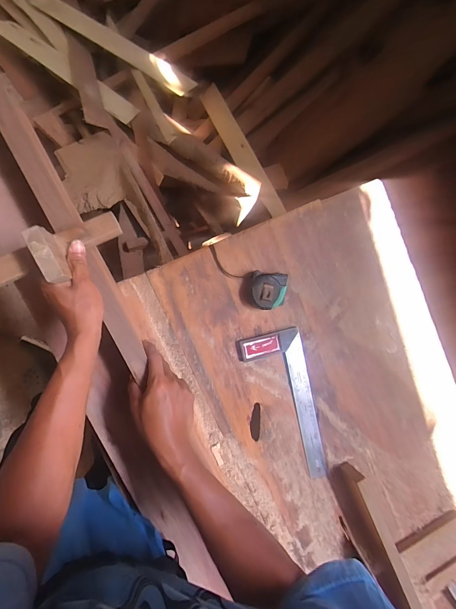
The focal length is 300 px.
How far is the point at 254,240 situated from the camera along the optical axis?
585 mm

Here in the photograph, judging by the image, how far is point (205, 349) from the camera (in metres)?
0.58

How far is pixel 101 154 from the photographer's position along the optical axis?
3.176ft

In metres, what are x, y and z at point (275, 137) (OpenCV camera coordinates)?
(0.161, -0.579, 1.030)

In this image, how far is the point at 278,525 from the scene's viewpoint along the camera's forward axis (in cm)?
63.3

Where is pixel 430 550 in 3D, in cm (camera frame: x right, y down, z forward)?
(41.2, 50.1, 68.3)

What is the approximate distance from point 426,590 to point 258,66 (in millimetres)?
1455

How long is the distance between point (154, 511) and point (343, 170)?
1128 mm

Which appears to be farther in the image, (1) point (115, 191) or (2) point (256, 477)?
(1) point (115, 191)

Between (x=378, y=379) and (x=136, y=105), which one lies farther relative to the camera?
(x=136, y=105)

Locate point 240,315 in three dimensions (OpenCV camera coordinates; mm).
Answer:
(22, 17, 590)

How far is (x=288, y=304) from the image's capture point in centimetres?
60.9

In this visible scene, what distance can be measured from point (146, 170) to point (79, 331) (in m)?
0.75

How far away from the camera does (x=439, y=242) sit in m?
1.58

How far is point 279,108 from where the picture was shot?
0.99 m

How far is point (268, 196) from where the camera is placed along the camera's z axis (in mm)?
966

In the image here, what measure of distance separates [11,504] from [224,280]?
0.43 m

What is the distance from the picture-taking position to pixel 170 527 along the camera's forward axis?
54.9 centimetres

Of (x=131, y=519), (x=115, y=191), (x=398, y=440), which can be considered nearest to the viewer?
(x=131, y=519)

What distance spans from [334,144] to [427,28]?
1.175 ft

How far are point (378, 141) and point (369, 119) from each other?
76 millimetres

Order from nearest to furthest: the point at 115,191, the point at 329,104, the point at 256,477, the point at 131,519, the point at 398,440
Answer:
the point at 131,519 < the point at 256,477 < the point at 398,440 < the point at 115,191 < the point at 329,104

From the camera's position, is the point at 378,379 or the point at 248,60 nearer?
the point at 378,379
